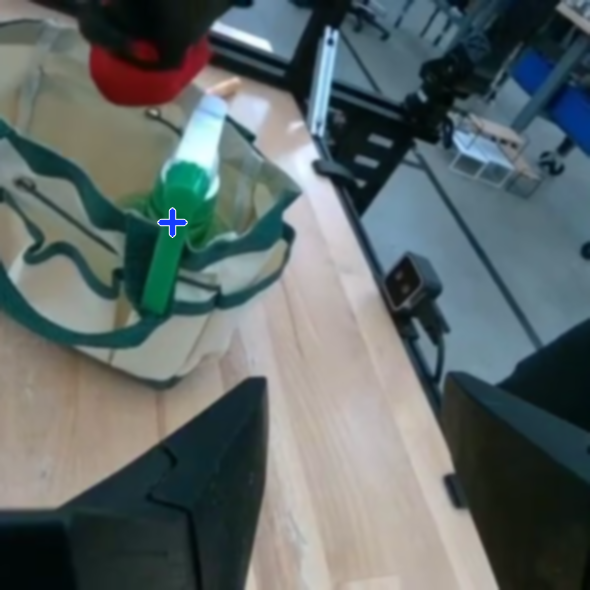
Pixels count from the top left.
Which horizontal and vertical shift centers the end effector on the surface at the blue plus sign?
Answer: 6.1 cm to the left and 1.3 cm up.
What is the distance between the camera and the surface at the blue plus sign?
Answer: Around 20.8 cm.
